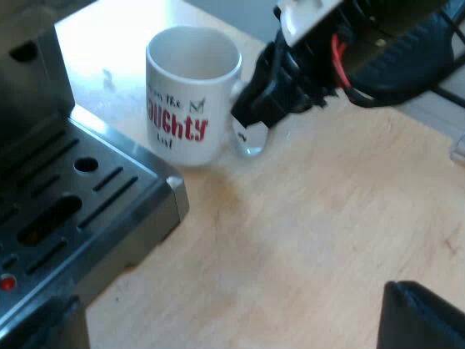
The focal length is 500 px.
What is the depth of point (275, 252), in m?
0.453
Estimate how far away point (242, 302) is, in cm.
41.8
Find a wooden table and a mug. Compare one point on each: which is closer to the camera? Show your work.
Wooden table: pixel (319, 243), depth ~ 46.6 cm
Mug: pixel (192, 91), depth ~ 39.9 cm
Comparison: 39.9 < 46.6
Answer: mug
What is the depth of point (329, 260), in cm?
45.5
